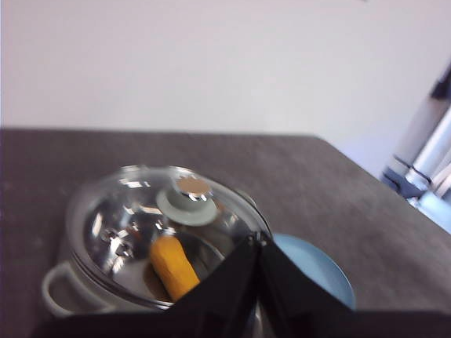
To line the gripper up with the lid @ 119,213, it needs to move 0.174 m to the left.
Laterally, the corn @ 169,261 lies away from the gripper tips by 0.104 m to the left.
The forward distance from the fingertips along the approach axis to the corn @ 169,261 is 0.247 m.
The forward distance from the fingertips along the approach axis to the lid @ 119,213 is 0.290 m.
